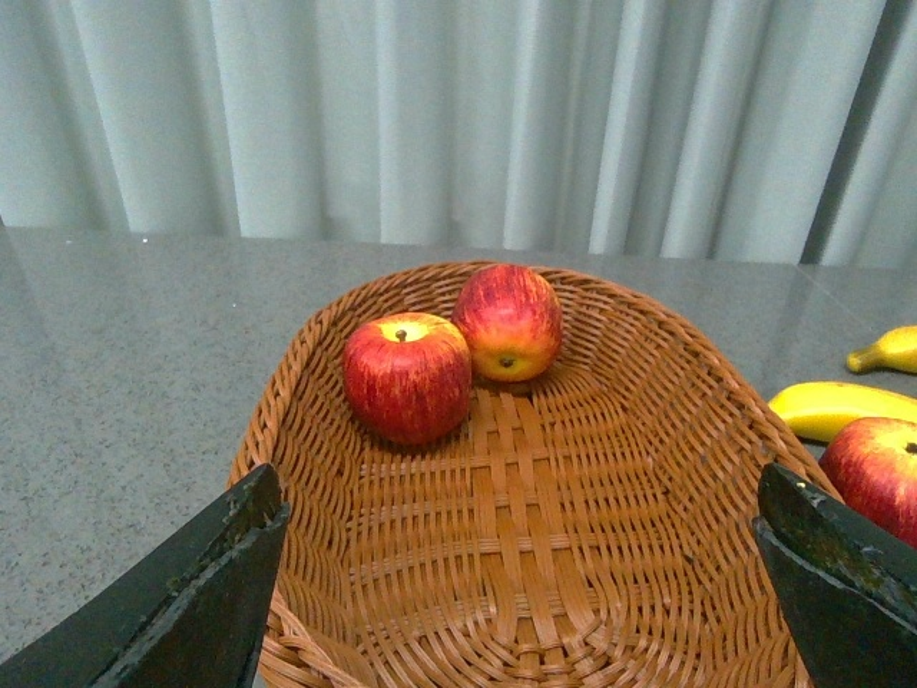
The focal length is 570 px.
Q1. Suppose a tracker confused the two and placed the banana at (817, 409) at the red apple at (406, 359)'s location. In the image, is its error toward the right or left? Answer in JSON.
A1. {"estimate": "left"}

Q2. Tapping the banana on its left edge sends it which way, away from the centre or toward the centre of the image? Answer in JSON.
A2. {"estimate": "away from the centre"}

